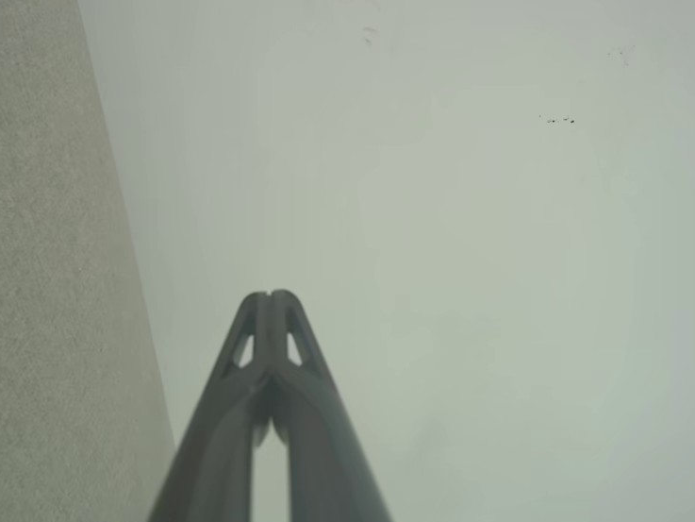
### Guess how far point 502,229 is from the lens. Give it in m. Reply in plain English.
The depth is 0.715 m.

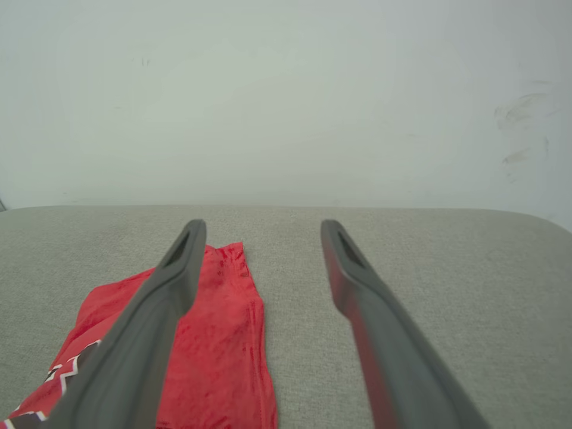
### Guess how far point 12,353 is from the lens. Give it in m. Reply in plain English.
The depth is 0.262 m.

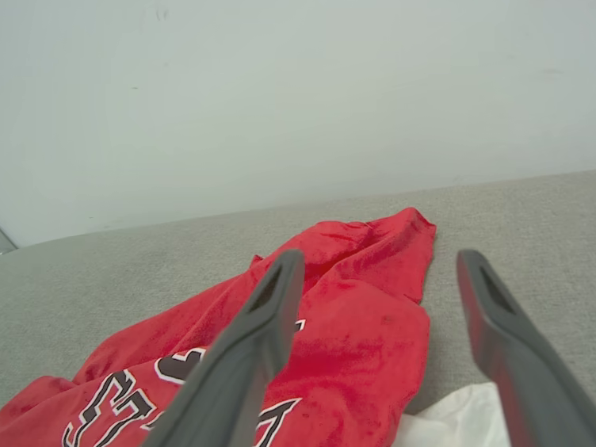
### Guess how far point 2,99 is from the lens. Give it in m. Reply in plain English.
The depth is 0.809 m.

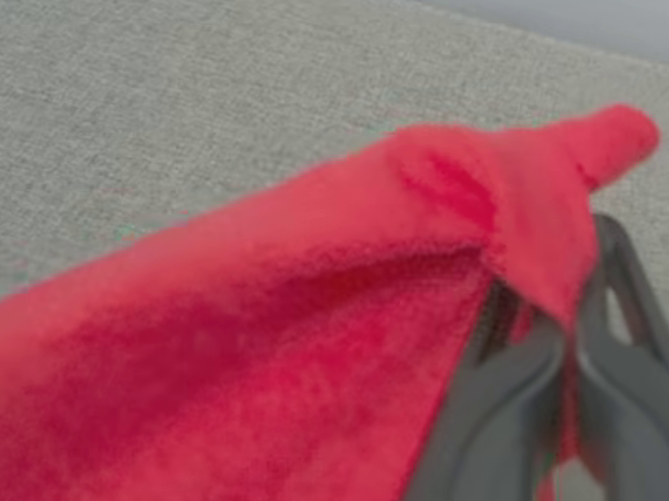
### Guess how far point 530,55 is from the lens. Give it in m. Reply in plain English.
The depth is 0.287 m.

